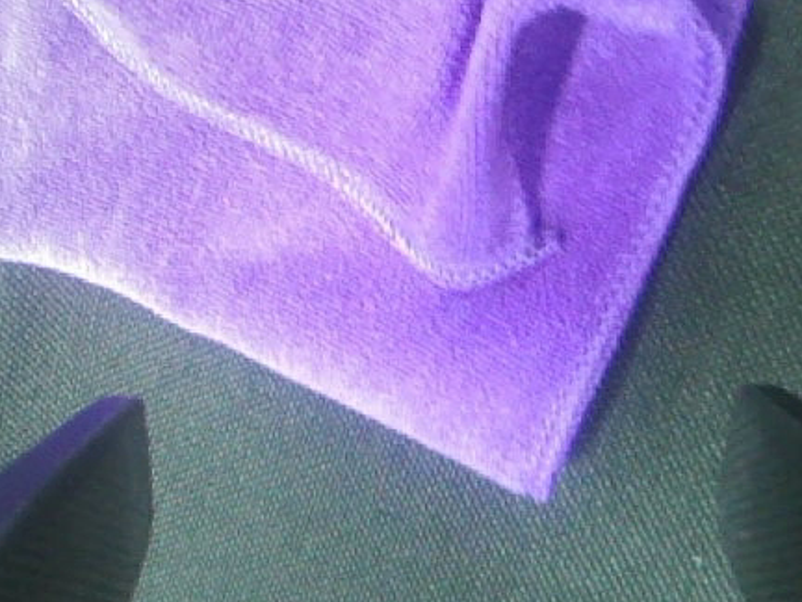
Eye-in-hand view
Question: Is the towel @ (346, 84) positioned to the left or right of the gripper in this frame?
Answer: left

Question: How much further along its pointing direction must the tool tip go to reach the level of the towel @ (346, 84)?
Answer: about 9.9 centimetres

